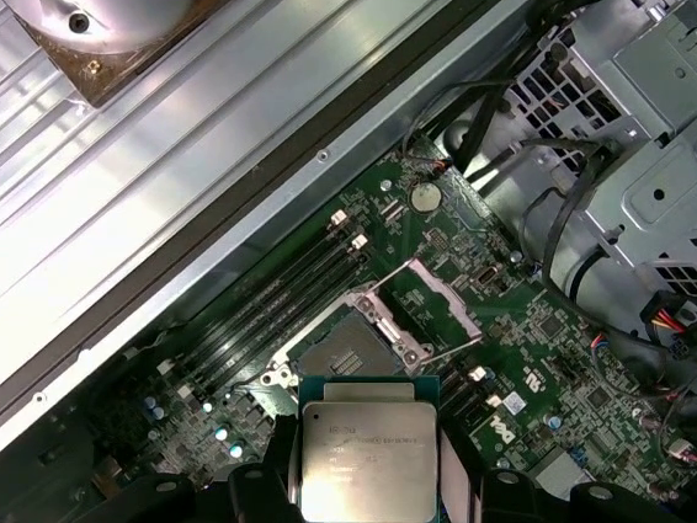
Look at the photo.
viewer distance to the lid @ [368, 448] (centimeters): 14.7
Distance (the surface at [393, 423], the lid @ [368, 448]) (centimeters): 1.1
estimated depth of the surface at [570, 447] (centimeters): 33.0
